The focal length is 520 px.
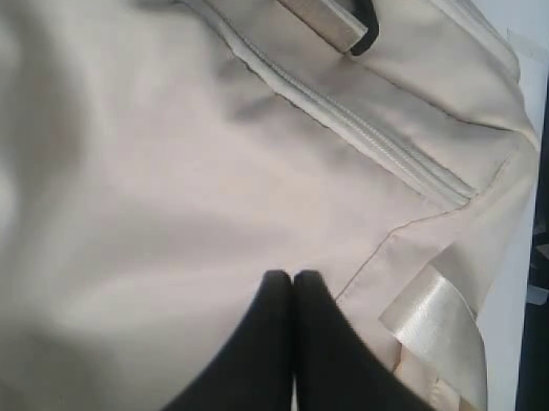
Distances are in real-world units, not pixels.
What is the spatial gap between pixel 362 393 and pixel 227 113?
0.139 m

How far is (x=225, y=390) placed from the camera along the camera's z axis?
7.3 centimetres

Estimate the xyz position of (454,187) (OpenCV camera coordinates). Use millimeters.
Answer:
(74, -8, 213)

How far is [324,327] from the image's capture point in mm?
91

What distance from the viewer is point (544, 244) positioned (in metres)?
0.461

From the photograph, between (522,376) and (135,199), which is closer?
(135,199)

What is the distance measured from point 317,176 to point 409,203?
0.043 metres

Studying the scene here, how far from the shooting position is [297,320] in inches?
3.69

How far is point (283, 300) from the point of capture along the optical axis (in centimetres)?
10.1

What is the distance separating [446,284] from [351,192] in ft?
0.282

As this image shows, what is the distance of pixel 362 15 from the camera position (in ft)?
0.707

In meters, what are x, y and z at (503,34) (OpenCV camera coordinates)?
(0.227, -0.170, 0.502)

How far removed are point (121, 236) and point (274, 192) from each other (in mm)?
63

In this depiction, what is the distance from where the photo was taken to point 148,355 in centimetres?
22.6

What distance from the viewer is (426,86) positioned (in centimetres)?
22.3

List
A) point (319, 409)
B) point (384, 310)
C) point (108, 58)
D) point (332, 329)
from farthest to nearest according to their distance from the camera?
1. point (384, 310)
2. point (108, 58)
3. point (332, 329)
4. point (319, 409)

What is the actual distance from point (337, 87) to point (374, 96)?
17 mm

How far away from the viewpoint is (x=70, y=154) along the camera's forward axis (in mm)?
189

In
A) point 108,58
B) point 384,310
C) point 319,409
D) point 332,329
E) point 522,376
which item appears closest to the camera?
point 319,409

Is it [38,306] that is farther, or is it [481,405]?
[481,405]

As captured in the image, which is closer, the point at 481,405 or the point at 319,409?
the point at 319,409

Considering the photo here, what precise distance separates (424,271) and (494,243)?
0.216ft

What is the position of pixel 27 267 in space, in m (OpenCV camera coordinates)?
(-0.090, 0.022, 0.193)
